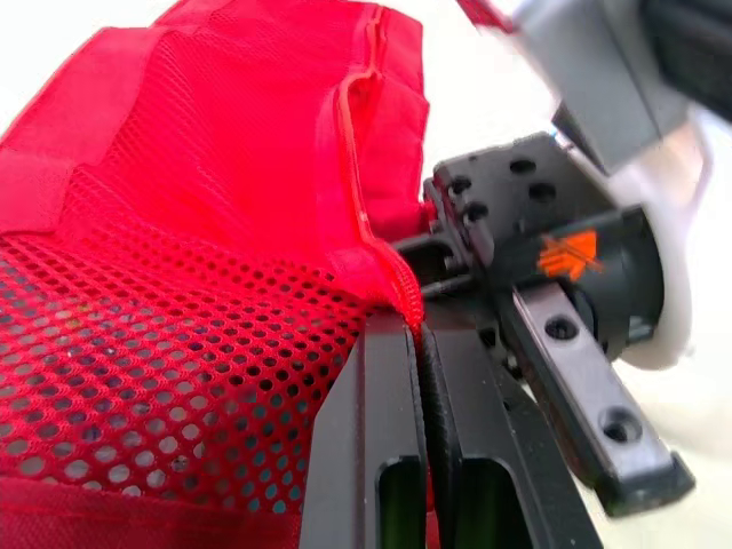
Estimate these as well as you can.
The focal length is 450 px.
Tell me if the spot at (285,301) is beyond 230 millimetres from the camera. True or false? false
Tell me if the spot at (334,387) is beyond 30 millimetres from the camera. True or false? true
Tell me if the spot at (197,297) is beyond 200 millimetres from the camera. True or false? false
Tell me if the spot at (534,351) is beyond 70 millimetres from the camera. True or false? true
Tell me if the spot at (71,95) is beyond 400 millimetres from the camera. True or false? false
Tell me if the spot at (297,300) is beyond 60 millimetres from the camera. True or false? true
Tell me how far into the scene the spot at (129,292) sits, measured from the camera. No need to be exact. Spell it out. one hundred three millimetres
